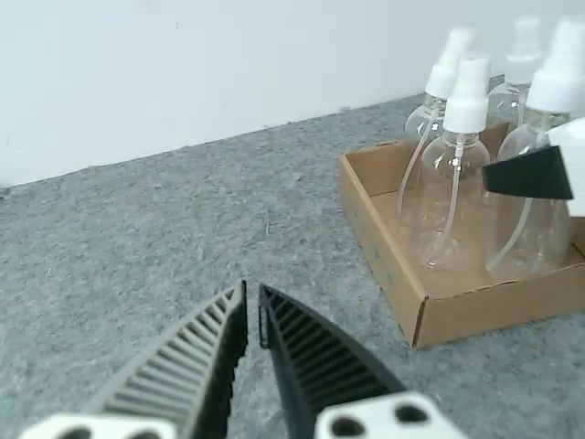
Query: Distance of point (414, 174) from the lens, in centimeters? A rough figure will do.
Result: Point (414, 174) sits about 33 centimeters away.
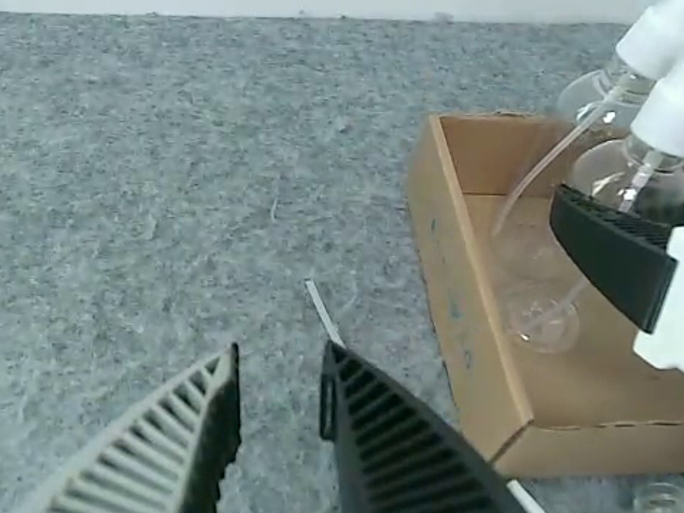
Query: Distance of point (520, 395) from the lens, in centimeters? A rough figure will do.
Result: Point (520, 395) sits about 22 centimeters away.
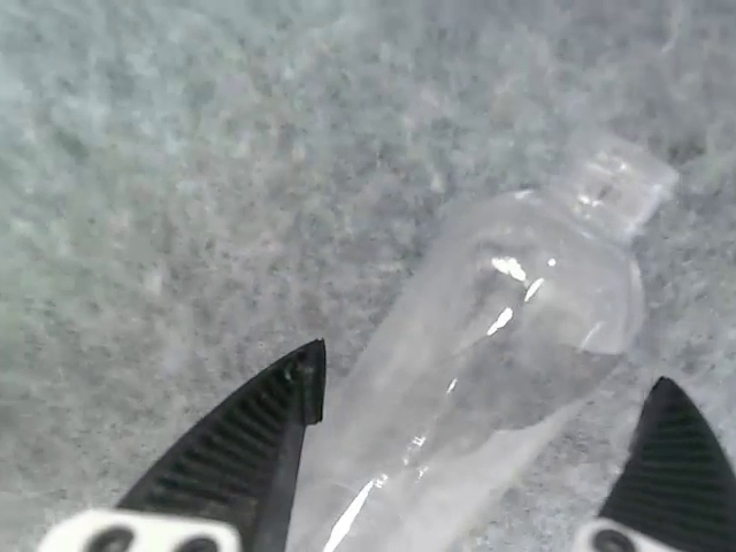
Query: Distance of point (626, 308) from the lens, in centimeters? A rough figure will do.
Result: Point (626, 308) sits about 13 centimeters away.
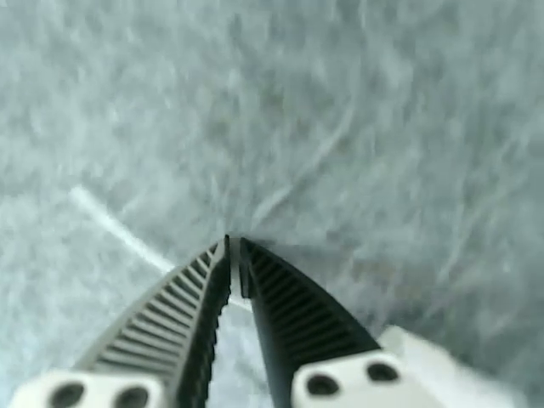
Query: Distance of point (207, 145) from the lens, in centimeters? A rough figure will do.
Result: Point (207, 145) sits about 12 centimeters away.
